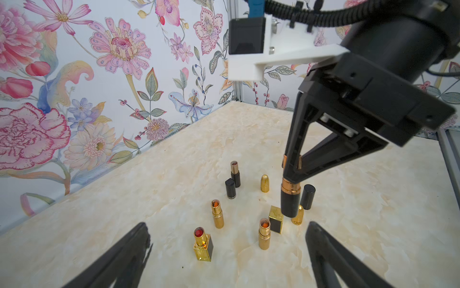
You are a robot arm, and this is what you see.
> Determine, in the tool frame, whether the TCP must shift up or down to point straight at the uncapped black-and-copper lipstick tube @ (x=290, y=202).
down
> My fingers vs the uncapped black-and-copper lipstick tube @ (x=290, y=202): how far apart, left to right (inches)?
2.5 right
